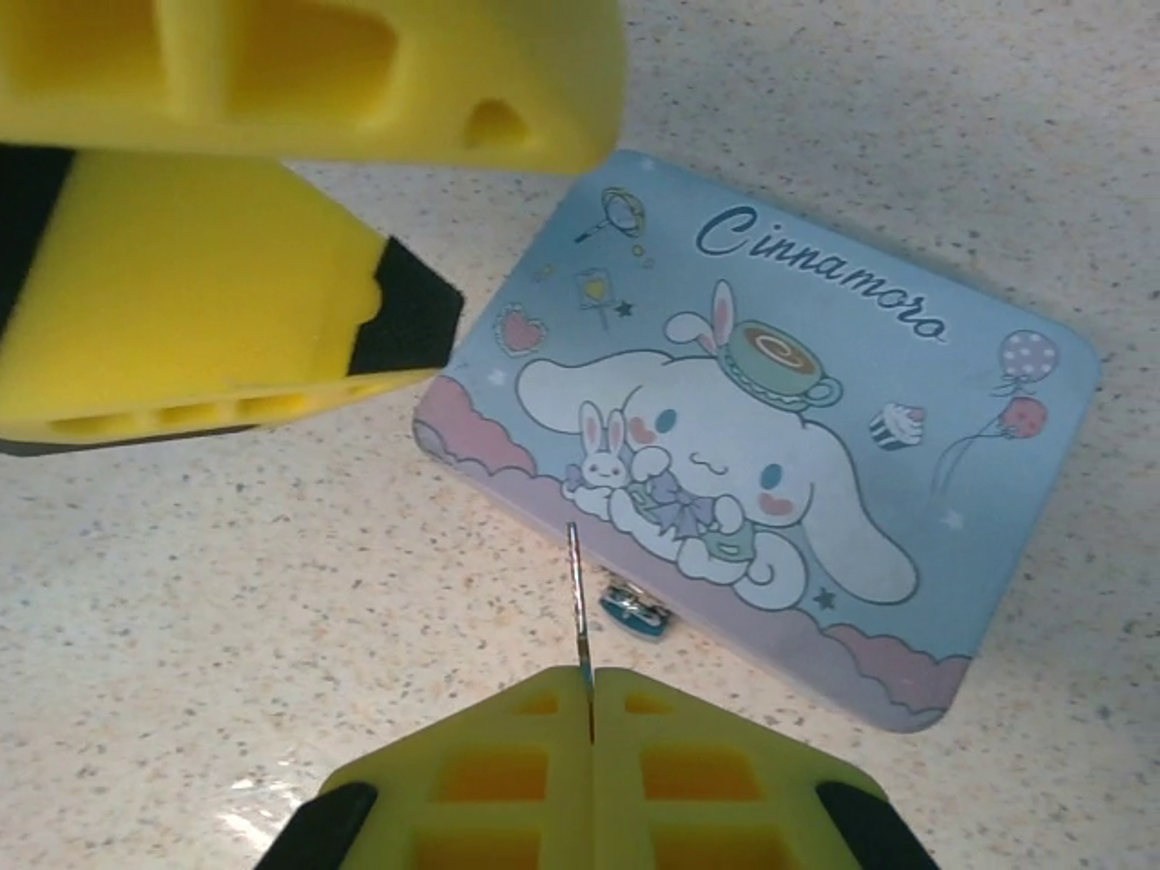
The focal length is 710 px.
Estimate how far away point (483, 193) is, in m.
0.345
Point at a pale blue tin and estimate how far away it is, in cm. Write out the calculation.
Location: (816, 454)
Edges: (477, 322), (1021, 551)
Apparent span = sqrt((1021 - 477)**2 + (551 - 322)**2) = 590 px
True span ~ 17.3 cm
Depth = focal length * true span / apparent span = 710 * 17.3 / 590 = 20.8 cm
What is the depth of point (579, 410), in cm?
22.0
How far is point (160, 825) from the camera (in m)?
0.269
